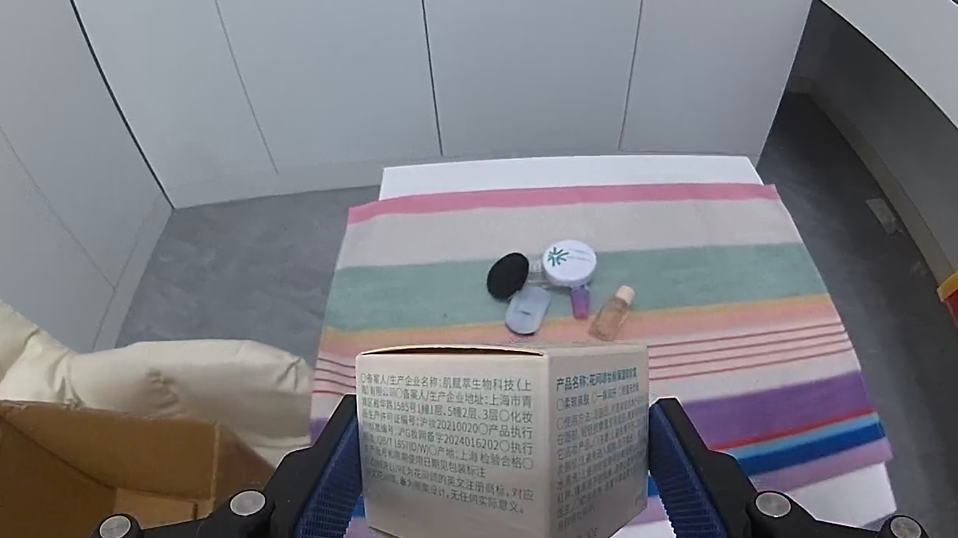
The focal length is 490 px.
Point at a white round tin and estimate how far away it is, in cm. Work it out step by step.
Location: (569, 265)
Endpoints: (541, 258), (594, 269)
Span in pixels = √((594 - 541)² + (269 - 258)²) = 54 px
Physical span ≈ 5.7 cm
Depth = focal length · physical span / span in pixels = 490 · 5.7 / 54 = 51.7 cm
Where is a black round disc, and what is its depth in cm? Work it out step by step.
Location: (509, 275)
Endpoints: (489, 294), (526, 257)
Span in pixels = √((526 - 489)² + (294 - 257)²) = 52 px
Physical span ≈ 5.4 cm
Depth = focal length · physical span / span in pixels = 490 · 5.4 / 52 = 50.9 cm
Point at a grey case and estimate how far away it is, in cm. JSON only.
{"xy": [526, 312], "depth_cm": 51.1}
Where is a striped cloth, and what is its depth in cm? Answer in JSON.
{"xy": [711, 380], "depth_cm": 46.3}
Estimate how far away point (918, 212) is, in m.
1.158
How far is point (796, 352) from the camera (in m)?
0.478
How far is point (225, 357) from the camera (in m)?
0.406
